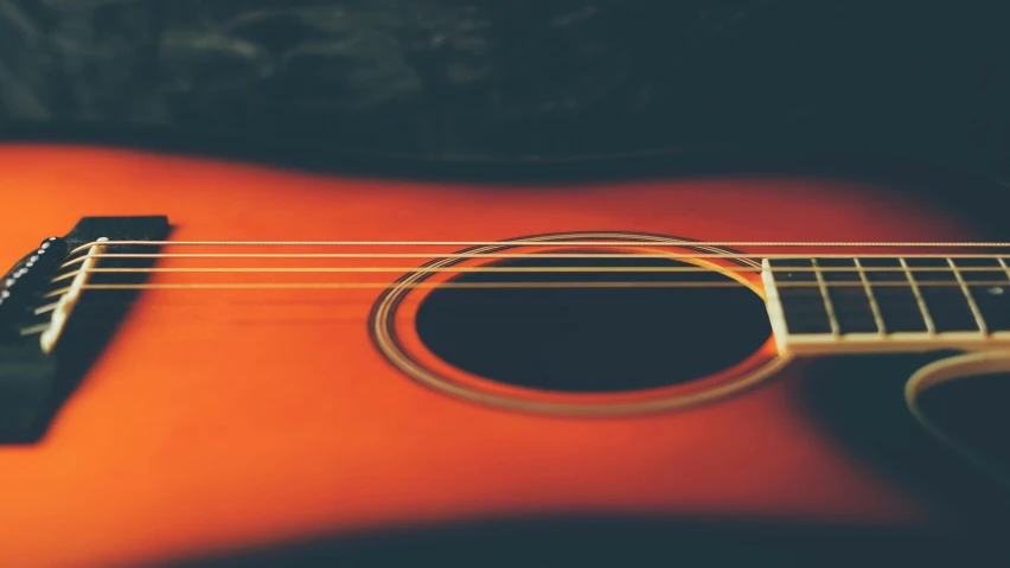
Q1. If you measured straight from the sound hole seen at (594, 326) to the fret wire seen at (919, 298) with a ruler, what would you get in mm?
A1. That's roughly 102 millimeters.

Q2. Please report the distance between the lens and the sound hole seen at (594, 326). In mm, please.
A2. It's roughly 331 millimeters from the lens.

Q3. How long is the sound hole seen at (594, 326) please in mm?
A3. 107 millimeters, roughly.

